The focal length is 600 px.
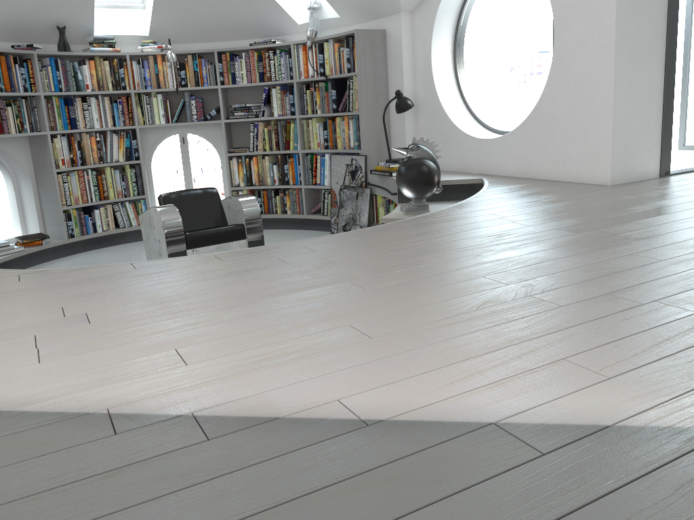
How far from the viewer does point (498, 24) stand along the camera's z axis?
104 feet

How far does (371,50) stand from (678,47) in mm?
3576

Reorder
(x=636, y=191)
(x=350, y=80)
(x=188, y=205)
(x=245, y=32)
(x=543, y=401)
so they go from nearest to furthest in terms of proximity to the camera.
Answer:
1. (x=543, y=401)
2. (x=636, y=191)
3. (x=188, y=205)
4. (x=350, y=80)
5. (x=245, y=32)

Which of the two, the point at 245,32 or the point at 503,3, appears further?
the point at 503,3

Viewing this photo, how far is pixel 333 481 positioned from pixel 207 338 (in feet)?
2.61

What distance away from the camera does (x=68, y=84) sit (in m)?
6.15

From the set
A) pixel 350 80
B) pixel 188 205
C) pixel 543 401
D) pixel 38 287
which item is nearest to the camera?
pixel 543 401

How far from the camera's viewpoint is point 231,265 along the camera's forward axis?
2.53 m

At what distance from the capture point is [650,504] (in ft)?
2.97

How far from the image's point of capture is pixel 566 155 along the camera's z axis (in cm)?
436

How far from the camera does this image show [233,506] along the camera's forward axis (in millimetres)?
964

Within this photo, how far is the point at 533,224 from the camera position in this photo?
2.98m

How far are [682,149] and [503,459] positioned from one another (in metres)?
5.94

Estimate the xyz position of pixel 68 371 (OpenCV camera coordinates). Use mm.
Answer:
(-716, 332, 1542)

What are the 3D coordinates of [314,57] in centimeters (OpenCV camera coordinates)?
(-34, -194, 630)

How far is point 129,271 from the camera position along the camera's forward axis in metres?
2.55

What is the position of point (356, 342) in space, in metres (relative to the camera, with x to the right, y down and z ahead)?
(0.03, 0.27, 1.61)

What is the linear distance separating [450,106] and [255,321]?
4.20 metres

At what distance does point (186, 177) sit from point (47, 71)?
1916mm

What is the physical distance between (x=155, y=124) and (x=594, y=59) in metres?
4.67

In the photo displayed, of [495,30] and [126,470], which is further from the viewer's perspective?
[495,30]

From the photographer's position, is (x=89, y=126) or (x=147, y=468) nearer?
(x=147, y=468)

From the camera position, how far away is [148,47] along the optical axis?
6551 mm
